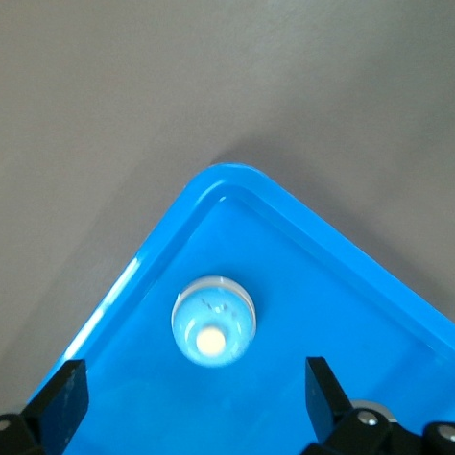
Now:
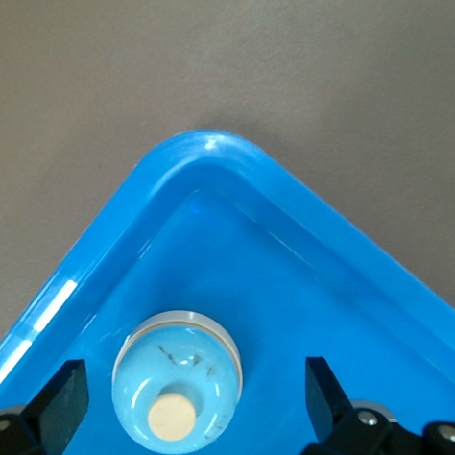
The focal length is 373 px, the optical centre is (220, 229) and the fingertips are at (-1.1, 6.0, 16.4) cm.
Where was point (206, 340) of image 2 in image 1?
[231, 296]
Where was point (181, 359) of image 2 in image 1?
[215, 306]
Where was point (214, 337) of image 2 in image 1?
[236, 293]
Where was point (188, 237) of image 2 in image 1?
[219, 228]
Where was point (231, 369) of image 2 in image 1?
[247, 313]
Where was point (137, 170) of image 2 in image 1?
[185, 190]
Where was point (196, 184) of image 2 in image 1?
[225, 195]
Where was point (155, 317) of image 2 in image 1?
[198, 279]
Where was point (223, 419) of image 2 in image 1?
[242, 345]
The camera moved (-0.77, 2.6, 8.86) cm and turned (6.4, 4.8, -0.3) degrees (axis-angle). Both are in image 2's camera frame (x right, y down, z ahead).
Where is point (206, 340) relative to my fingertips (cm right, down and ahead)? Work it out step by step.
In image 1: (231, 296)
Lens distortion: small
With the camera's turn undone = (231, 296) rotated by (-6.4, -4.8, 0.3) degrees = (199, 340)
Shift in x = 199 − 206 = -7 px, too small to triangulate
Estimated depth ≈ 16.8 cm
Right of the camera = (x − centre x) × depth / focal length = (206 − 220) × 16.8 / 373 = -0.6 cm
Down from the camera = (y − centre y) × depth / focal length = (340 − 229) × 16.8 / 373 = 5.0 cm
Offset = (right, down, depth) − fingertips = (-0.6, 5.0, 16.8) − (-1.1, 6.0, 16.4) = (0.5, -1.0, 0.4) cm
Is that point where the fingertips would close? maybe
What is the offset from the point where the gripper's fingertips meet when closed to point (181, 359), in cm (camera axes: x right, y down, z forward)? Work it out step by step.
In image 1: (215, 306)
Lens distortion: small
With the camera's turn undone = (215, 306) rotated by (-6.4, -4.8, 0.3) degrees = (182, 351)
Shift in y = 351 − 359 = -8 px, too small to triangulate
Estimated depth ≈ 15.6 cm
Right of the camera = (x − centre x) × depth / focal length = (181 − 220) × 15.6 / 373 = -1.6 cm
Down from the camera = (y − centre y) × depth / focal length = (359 − 229) × 15.6 / 373 = 5.4 cm
Offset = (right, down, depth) − fingertips = (-1.6, 5.4, 15.6) − (-1.1, 6.0, 16.4) = (-0.5, -0.6, -0.8) cm
Is that point where the fingertips would close? yes
